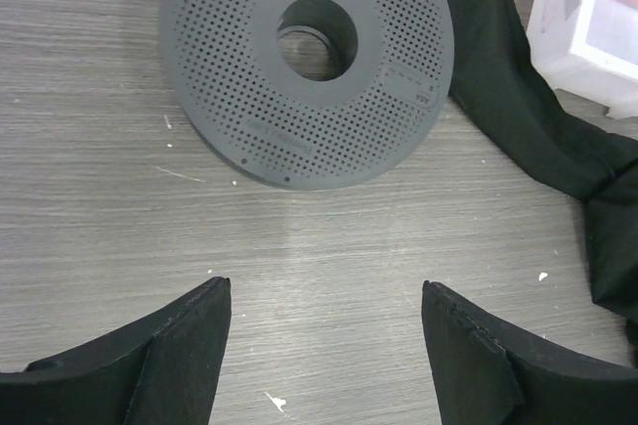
Along the gripper's pointing direction, the perforated flange near column 310, row 134 lies ahead of the fingertips by 151 mm.
For alignment with the perforated flange near column 310, row 134, the direction of travel is left.
